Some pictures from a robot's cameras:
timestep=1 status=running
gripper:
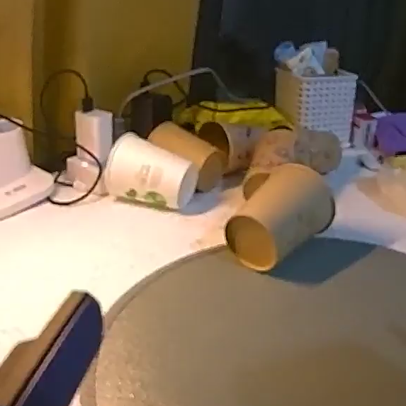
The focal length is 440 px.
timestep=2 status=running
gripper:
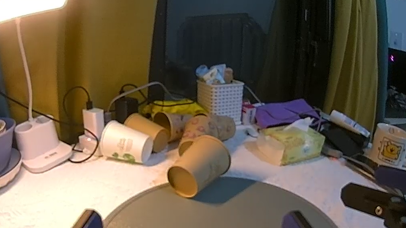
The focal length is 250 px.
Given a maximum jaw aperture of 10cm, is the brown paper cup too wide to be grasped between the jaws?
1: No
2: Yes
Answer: 1
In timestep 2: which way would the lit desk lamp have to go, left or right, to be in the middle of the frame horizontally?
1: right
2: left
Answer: 1
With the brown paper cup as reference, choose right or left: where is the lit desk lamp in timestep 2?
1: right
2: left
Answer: 2
